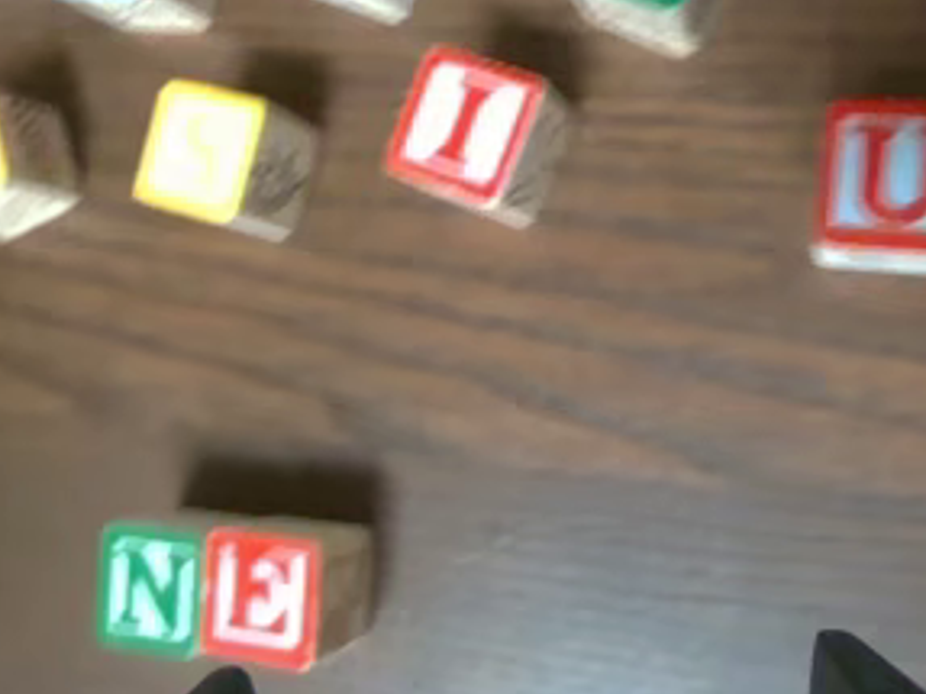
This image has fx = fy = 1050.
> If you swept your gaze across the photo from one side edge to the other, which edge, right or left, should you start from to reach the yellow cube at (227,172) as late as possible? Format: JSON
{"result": "right"}
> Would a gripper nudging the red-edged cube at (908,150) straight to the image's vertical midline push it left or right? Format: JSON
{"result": "left"}
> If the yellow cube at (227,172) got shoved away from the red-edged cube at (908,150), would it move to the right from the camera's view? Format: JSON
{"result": "no"}
